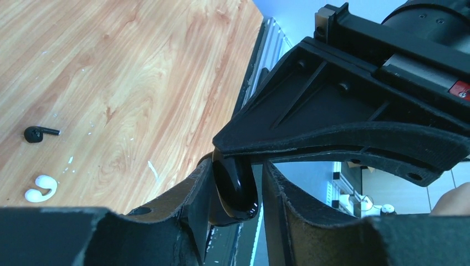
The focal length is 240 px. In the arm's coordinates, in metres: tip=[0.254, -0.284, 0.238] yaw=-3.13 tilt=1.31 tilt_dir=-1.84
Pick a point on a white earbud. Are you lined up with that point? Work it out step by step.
White earbud: pixel (46, 182)
Going straight down, the gripper lands at: (237, 163)
Gap right in the image ≈ -0.061 m
Gap up in the image ≈ -0.003 m
Image right, in the arm's axes = (cos(yaw), sin(yaw)) = (cos(-3.13), sin(-3.13)) = (-1.000, -0.012)
Image up, in the arm's axes = (-sin(yaw), cos(yaw)) = (0.012, -1.000)
Move = gap right × image right + gap up × image up = -0.061 × (-1.000, -0.012) + (-0.003) × (0.012, -1.000) = (0.061, 0.004) m
New position = tip + move = (0.254, -0.284) + (0.061, 0.004) = (0.315, -0.280) m
Length of the move = √(0.061² + 0.004²) = 0.061 m
Lined up (within 0.02 m)? 0.061 ≥ 0.02, so no
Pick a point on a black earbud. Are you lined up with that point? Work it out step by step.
Black earbud: pixel (35, 132)
Going straight down, the gripper lands at: (237, 163)
Gap right in the image ≈ -0.080 m
Gap up in the image ≈ 0.048 m
Image right, in the arm's axes = (cos(yaw), sin(yaw)) = (cos(-3.13), sin(-3.13)) = (-1.000, -0.012)
Image up, in the arm's axes = (-sin(yaw), cos(yaw)) = (0.012, -1.000)
Move = gap right × image right + gap up × image up = -0.080 × (-1.000, -0.012) + 0.048 × (0.012, -1.000) = (0.081, -0.047) m
New position = tip + move = (0.254, -0.284) + (0.081, -0.047) = (0.335, -0.331) m
Length of the move = √(0.081² + (-0.047)²) = 0.094 m
Lined up (within 0.02 m)? 0.094 ≥ 0.02, so no
